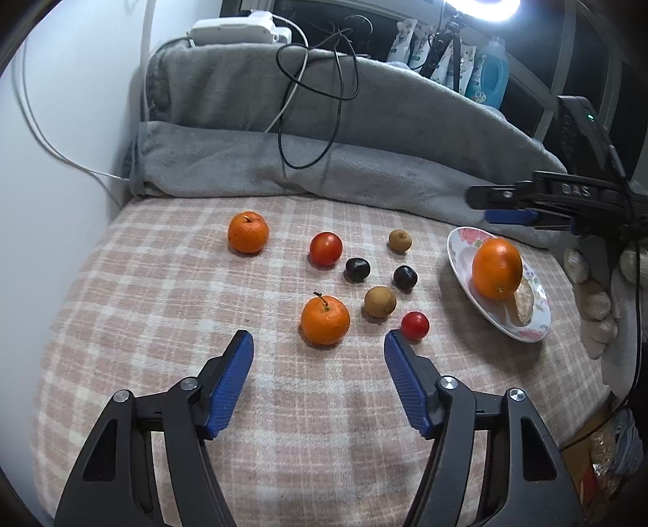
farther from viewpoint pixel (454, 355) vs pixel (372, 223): Pixel (372, 223).
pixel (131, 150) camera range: 8.9 inches.
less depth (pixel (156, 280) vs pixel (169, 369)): Pixel (169, 369).
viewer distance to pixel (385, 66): 9.5 inches.
